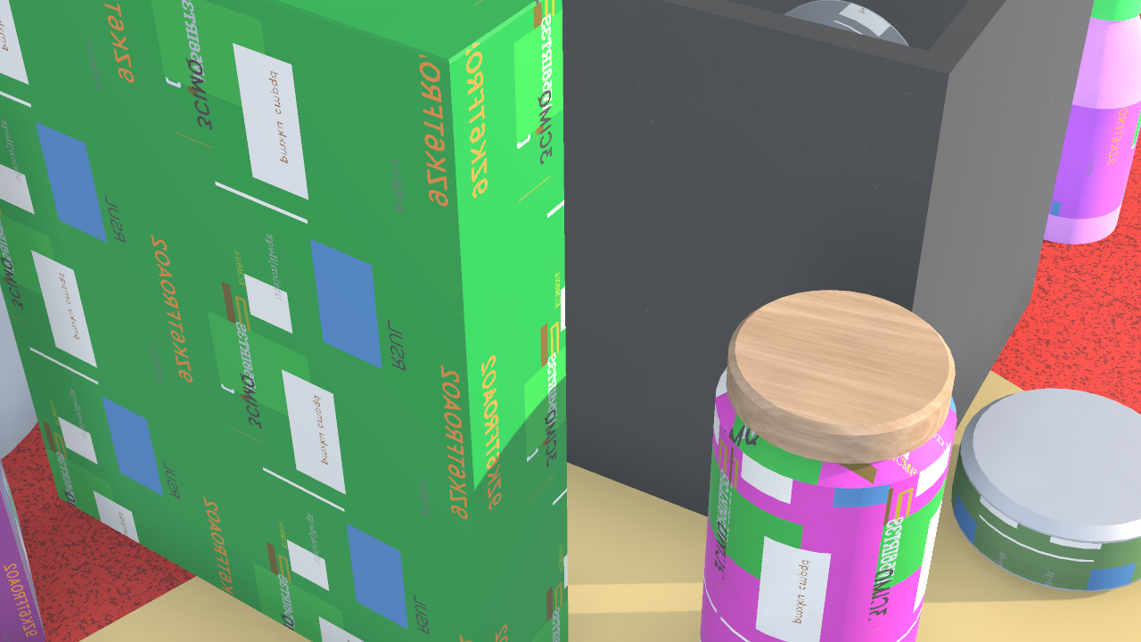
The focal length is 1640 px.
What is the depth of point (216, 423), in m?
0.560
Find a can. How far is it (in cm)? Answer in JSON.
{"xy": [1054, 489], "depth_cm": 61.6}
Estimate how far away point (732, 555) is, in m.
0.517
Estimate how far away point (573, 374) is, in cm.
64.8
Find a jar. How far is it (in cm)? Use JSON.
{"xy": [826, 472], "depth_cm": 47.7}
